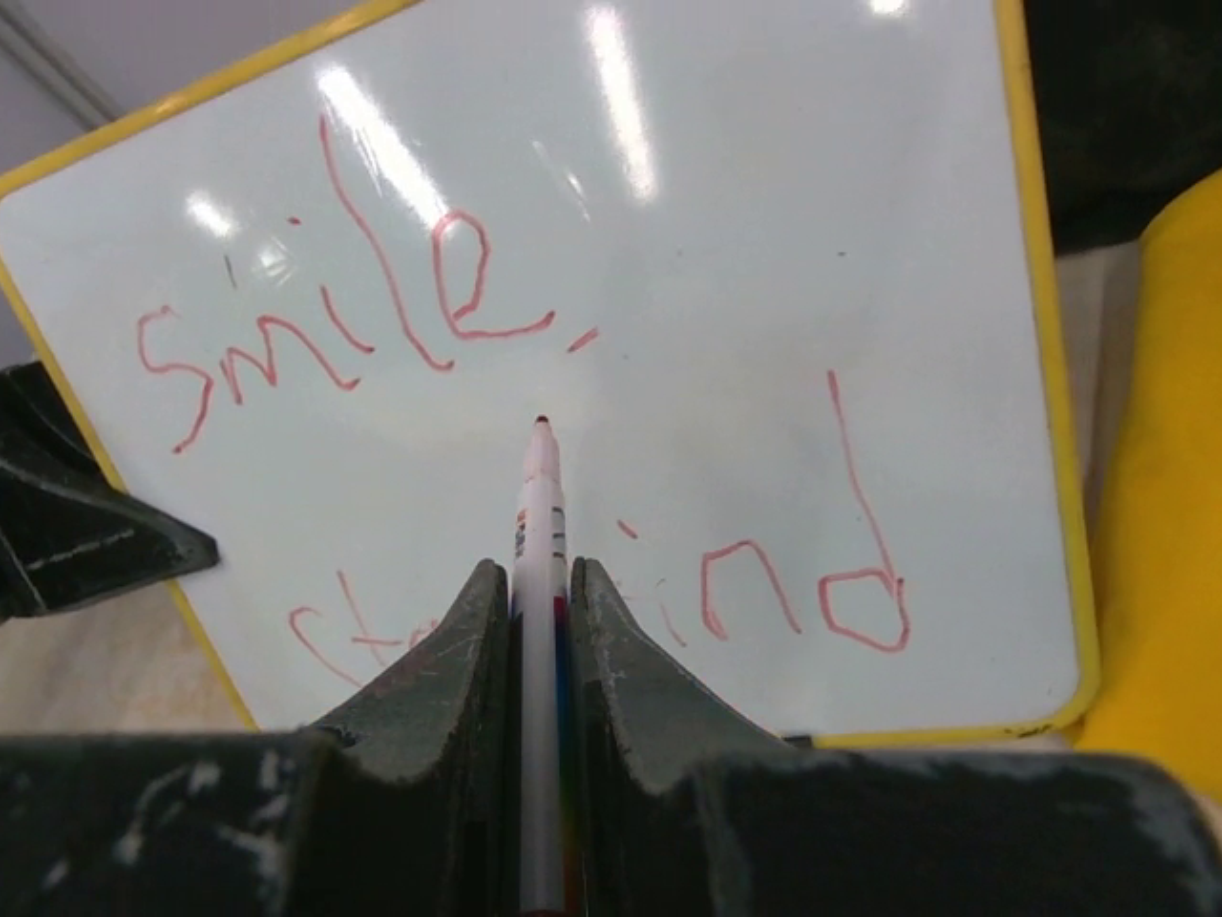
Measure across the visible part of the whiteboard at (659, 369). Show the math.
Real span ≈ 35.6 cm
Opposite edges: (54, 369), (1060, 369)
Span in pixels = 1060 − 54 = 1006 px
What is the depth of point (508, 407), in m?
0.282
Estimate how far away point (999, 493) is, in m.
0.246
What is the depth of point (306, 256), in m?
0.278
